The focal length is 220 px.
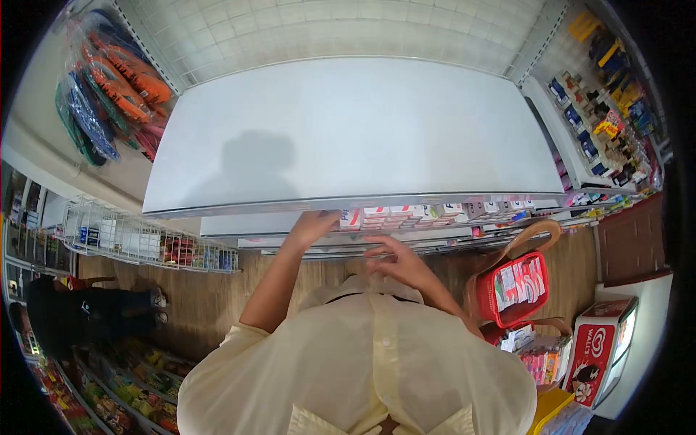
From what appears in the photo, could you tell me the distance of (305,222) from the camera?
0.43m

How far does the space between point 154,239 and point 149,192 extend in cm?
50.4

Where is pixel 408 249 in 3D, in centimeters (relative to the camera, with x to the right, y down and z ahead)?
(13.6, 6.6, 41.6)

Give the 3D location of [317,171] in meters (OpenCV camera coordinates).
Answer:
(-0.029, -0.063, 0.315)

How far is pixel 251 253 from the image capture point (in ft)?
4.67

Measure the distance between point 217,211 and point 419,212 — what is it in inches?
14.44

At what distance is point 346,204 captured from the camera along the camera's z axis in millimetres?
312

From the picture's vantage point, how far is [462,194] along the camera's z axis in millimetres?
302

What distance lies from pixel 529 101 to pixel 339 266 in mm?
1309

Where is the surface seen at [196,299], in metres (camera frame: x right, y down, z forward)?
(-1.034, 0.613, 1.314)

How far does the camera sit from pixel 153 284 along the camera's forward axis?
4.246 feet

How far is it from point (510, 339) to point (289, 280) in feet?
3.02

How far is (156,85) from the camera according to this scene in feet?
1.07

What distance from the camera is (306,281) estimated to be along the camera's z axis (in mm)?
1383

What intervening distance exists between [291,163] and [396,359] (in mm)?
290

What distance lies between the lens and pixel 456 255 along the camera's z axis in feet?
4.38

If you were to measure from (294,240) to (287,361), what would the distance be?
0.792ft

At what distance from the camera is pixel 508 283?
0.77 meters
